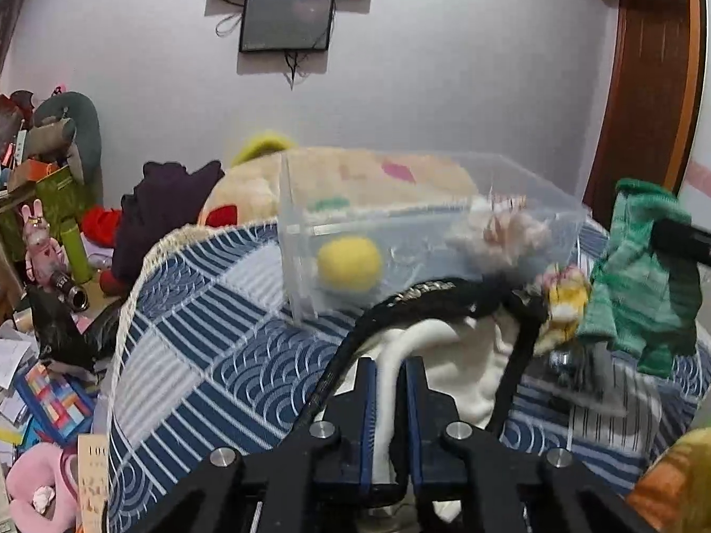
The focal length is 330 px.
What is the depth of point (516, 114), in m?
1.661
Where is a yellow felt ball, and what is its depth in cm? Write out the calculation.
Pixel: (349, 262)
Endpoints: (317, 263), (382, 263)
Size in pixels = 382 − 317 = 65 px
True size ≈ 4.3 cm
Distance = focal length × true size ÷ size in pixels = 330 × 4.3 ÷ 65 = 21.8 cm
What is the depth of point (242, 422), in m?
0.161
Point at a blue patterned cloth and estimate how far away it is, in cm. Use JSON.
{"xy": [216, 364], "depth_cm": 18.9}
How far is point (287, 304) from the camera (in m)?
0.241
